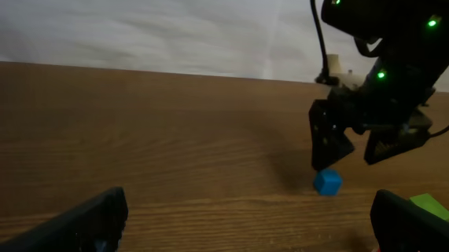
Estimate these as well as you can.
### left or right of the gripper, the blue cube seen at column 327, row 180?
Right

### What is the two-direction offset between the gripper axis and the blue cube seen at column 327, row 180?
Right 9.8 cm, then down 16.3 cm

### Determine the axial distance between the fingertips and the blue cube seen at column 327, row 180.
Around 20.2 cm

